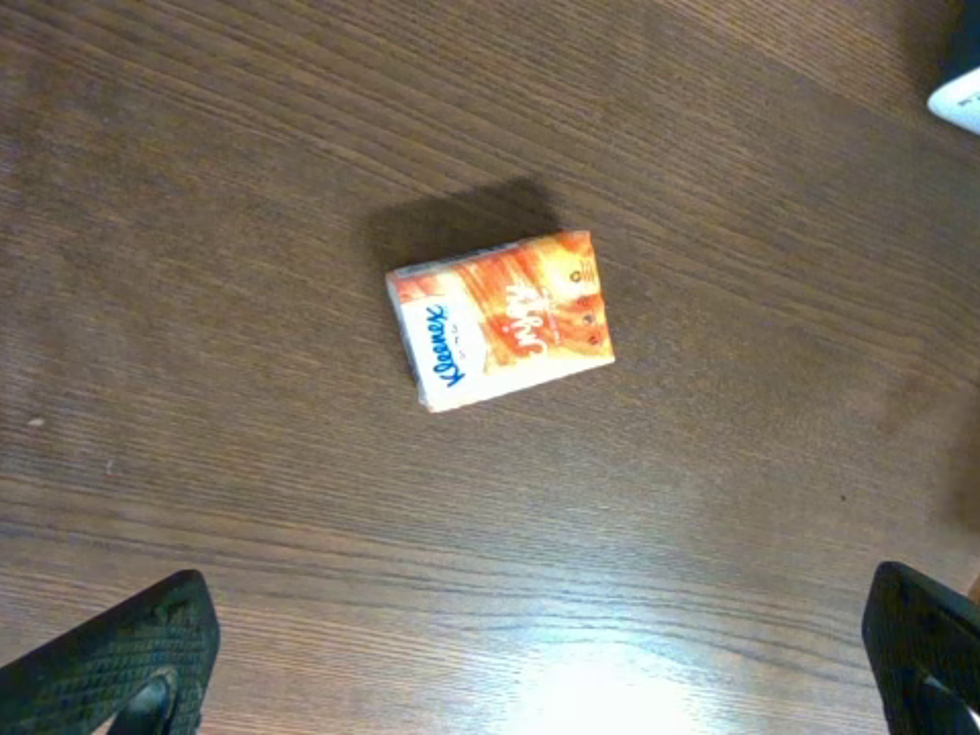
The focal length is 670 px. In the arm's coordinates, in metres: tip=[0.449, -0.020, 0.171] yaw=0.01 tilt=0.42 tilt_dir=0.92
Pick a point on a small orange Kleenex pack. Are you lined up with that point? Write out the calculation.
Small orange Kleenex pack: at (501, 323)
Where the gripper would land: (431, 407)
Gap right in the image ≈ 0.025 m
Gap up in the image ≈ 0.030 m
Image right, in the arm's axes = (cos(yaw), sin(yaw)) = (cos(0.01), sin(0.01)) = (1.000, 0.010)
Image up, in the arm's axes = (-sin(yaw), cos(yaw)) = (-0.010, 1.000)
Move = gap right * image right + gap up * image up = 0.025 * (1.000, 0.010) + 0.030 * (-0.010, 1.000) = (0.025, 0.030) m
Goal = tip + move = (0.449, -0.020) + (0.025, 0.030) = (0.474, 0.010) m
Distance to move = sqrt(0.025^2 + 0.030^2) = 0.039 m
Lined up (within 0.02 m)? 0.039 >= 0.02, so no
